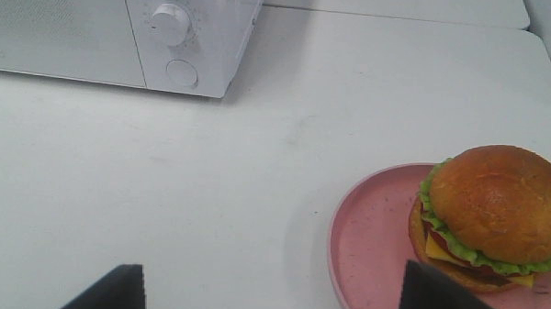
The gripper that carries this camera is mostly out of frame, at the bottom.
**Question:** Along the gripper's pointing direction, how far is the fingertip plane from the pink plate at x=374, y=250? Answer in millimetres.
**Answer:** Approximately 257 mm.

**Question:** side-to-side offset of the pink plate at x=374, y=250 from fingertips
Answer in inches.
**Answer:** Right: 3.8 in.

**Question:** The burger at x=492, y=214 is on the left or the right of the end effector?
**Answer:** Right.

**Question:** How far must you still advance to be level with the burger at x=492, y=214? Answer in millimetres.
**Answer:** Approximately 192 mm.

